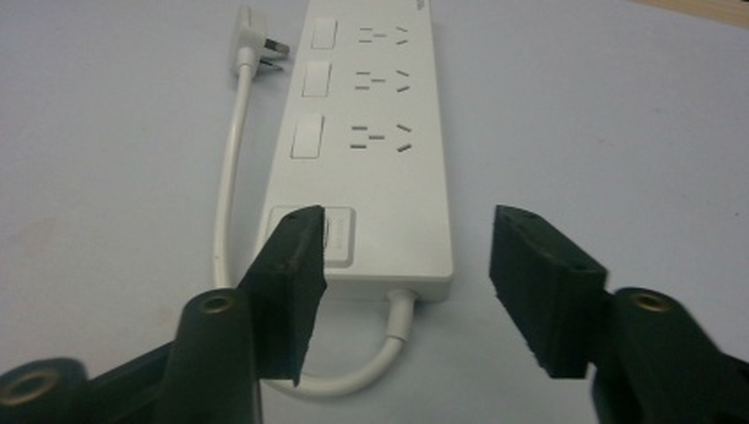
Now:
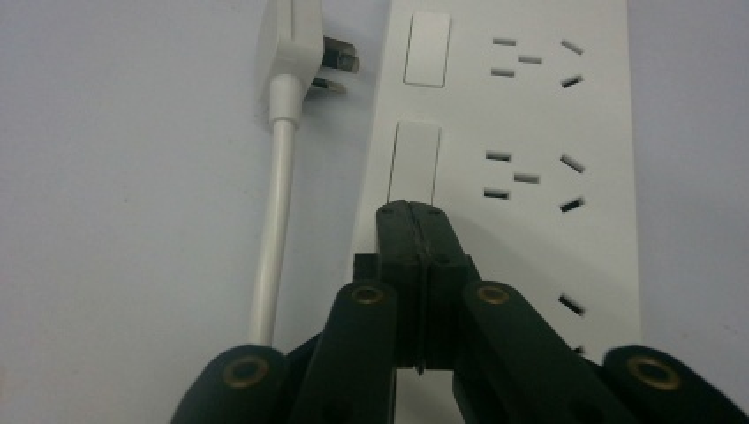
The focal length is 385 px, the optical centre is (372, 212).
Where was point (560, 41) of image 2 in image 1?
[396, 26]
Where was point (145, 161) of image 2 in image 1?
[156, 110]
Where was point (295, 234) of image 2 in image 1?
[252, 136]
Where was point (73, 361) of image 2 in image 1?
[103, 212]
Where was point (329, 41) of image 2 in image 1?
[270, 40]
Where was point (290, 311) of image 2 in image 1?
[249, 173]
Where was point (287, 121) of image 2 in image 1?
[247, 66]
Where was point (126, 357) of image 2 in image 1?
[140, 206]
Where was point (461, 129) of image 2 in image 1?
[343, 63]
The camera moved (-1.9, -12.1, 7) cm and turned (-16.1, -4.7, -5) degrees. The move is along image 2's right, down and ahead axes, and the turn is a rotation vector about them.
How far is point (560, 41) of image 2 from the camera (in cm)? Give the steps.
In image 1: (396, 26)
Lens distortion: small
Without the rotation = (396, 26) rotated by (16.1, 4.7, 5) degrees = (462, -131)
Parallax in y = -131 − 41 = -172 px
Pixels from centre = -131 − 212 = -343 px
Depth = (focal length × move down − pixels from centre × move ahead) ÷ parallax = (385 × (-12.1) − (-343) × 7) ÷ (-172) = (-4658.5 − (-2401)) ÷ (-172) = -2257.5 ÷ (-172) = 13.1 cm
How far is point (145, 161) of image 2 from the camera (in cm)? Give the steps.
In image 1: (156, 110)
Lens distortion: small
Without the rotation = (156, 110) rotated by (16.1, 4.7, 5) degrees = (186, -31)
Parallax in y = -31 − 161 = -192 px
Pixels from centre = -31 − 212 = -243 px
Depth = (focal length × move down − pixels from centre × move ahead) ÷ parallax = (385 × (-12.1) − (-243) × 7) ÷ (-192) = (-4658.5 − (-1701)) ÷ (-192) = -2957.5 ÷ (-192) = 15.4 cm
